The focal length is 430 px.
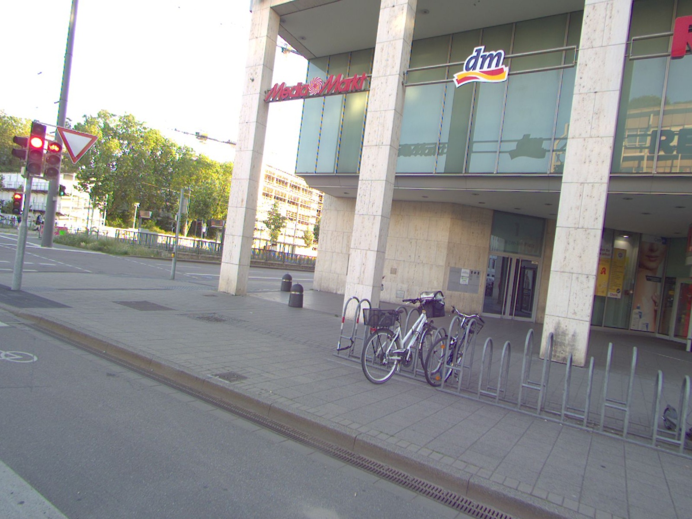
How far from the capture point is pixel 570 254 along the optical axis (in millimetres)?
8838

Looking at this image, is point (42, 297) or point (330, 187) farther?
point (330, 187)

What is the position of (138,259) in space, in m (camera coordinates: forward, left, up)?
(24.89, 11.96, -0.03)

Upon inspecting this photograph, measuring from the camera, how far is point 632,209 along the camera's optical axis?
1326cm

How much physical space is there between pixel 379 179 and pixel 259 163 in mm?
4938

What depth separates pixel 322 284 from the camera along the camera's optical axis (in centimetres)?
1938

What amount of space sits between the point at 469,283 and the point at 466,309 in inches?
38.1

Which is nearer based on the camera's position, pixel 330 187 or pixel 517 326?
pixel 517 326

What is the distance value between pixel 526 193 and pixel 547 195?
640mm

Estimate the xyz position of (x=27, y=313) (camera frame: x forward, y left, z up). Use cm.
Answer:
(728, 535, -88)

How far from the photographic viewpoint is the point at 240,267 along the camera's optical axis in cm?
1417

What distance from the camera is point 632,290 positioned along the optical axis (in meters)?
17.8

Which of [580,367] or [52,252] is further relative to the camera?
[52,252]

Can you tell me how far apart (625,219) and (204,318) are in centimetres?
1452

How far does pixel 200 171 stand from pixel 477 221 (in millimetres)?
69349

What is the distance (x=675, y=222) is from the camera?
1448 cm

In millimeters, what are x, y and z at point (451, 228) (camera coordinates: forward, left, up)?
(16739, -4151, 1188)

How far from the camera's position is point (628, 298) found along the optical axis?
18.0 metres

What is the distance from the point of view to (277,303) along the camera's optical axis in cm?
1345

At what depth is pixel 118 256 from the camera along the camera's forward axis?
25.6 metres

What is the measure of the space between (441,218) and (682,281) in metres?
10.3

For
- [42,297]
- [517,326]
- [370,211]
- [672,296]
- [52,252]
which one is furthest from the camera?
[52,252]

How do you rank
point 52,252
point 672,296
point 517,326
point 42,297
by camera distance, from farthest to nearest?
point 52,252 > point 672,296 > point 517,326 > point 42,297
